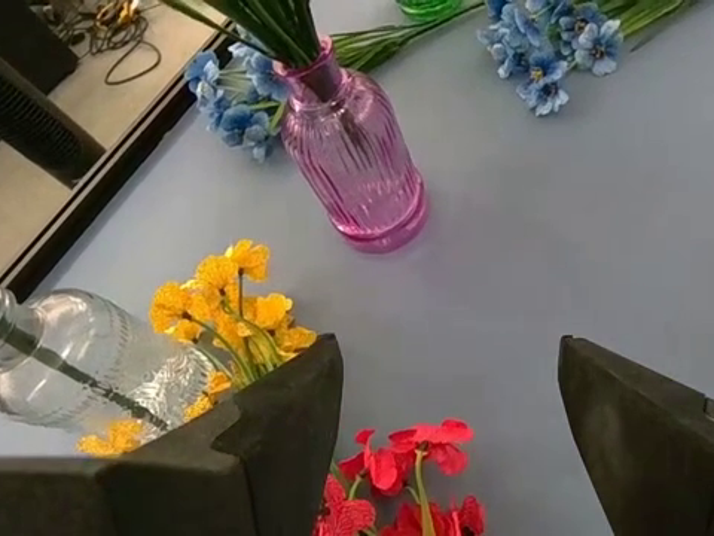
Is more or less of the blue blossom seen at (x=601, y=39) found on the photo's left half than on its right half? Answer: less
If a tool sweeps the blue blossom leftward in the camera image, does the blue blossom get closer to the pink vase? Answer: yes
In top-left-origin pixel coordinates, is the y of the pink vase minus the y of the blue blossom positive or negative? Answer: positive
